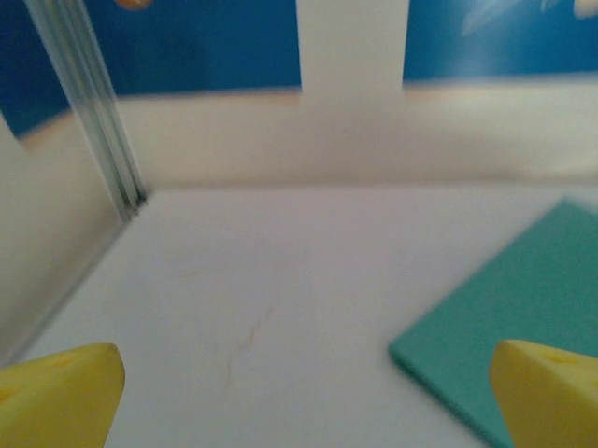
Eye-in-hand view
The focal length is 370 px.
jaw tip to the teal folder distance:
32.1 cm
